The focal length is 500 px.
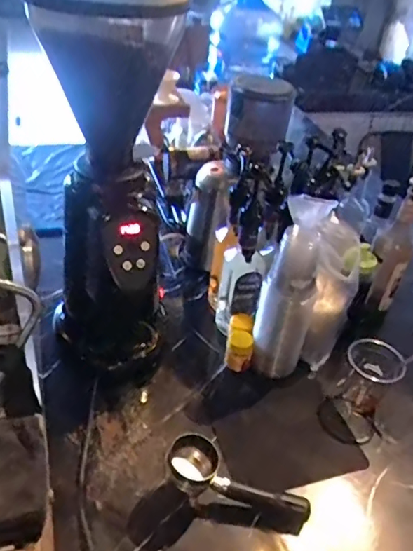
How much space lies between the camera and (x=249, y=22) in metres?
2.057

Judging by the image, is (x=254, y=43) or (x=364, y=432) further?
(x=254, y=43)

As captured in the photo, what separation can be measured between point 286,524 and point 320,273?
38.4 centimetres

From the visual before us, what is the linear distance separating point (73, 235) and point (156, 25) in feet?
1.084

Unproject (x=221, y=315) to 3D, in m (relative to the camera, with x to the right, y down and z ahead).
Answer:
(0.030, 0.078, 0.999)

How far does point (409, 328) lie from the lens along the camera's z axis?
3.479ft

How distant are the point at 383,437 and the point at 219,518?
0.319 m

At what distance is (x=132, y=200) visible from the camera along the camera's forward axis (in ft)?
2.434

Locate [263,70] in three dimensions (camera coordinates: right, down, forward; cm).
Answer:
(22.0, -79.4, 193.8)

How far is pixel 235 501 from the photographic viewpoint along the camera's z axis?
2.312 ft

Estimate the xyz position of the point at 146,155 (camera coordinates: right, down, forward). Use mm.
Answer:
(-164, -330, 1372)

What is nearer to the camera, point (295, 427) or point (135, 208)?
point (135, 208)

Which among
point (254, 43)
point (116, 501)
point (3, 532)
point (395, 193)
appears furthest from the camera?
point (254, 43)

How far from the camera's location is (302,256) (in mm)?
792

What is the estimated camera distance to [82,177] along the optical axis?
736 millimetres

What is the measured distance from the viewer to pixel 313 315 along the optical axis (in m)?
0.894

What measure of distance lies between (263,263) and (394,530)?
1.509 feet

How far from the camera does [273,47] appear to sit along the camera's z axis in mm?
1967

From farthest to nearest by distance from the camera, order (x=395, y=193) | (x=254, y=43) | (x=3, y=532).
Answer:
(x=254, y=43) → (x=395, y=193) → (x=3, y=532)

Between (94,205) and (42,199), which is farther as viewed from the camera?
(42,199)

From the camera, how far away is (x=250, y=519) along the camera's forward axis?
70.7 centimetres

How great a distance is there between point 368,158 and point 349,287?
0.880 feet

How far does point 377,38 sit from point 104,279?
7.946 feet
